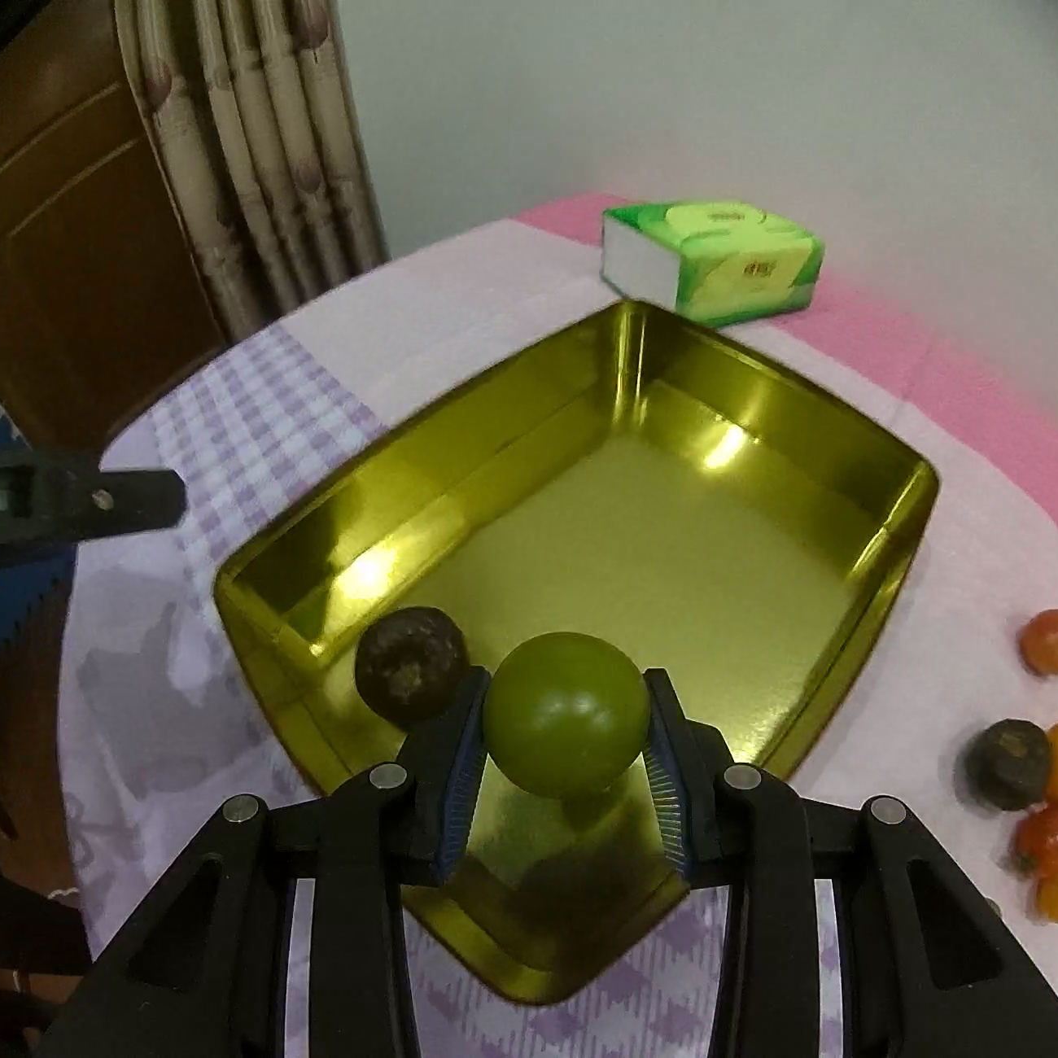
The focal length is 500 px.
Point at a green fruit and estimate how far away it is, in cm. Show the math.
Location: (566, 710)
Edges: (483, 715), (649, 715)
Apparent span = 649 - 483 = 166 px
Physical span ≈ 3.4 cm
Depth = focal length · physical span / apparent span = 500 · 3.4 / 166 = 10.2 cm
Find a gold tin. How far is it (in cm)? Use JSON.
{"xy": [639, 483], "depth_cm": 22.4}
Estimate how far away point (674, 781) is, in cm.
8.0
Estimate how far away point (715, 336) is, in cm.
21.5
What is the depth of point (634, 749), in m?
0.10
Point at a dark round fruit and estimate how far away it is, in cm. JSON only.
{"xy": [413, 659], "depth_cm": 15.3}
